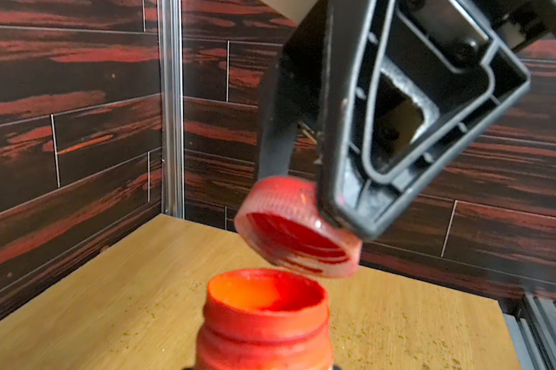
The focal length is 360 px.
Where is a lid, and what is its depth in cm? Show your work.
Position in the image: (281, 225)
Endpoints: (241, 206), (361, 244)
Apparent size = √((361 − 241)² + (244 − 206)²) = 126 px
Real size ≈ 3.2 cm
Depth = focal length × real size ÷ apparent size = 360 × 3.2 ÷ 126 = 9.1 cm
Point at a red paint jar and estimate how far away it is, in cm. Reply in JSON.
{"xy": [264, 351], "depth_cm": 7.1}
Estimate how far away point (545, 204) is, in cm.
57.1
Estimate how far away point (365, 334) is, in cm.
52.4
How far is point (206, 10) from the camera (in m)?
0.695
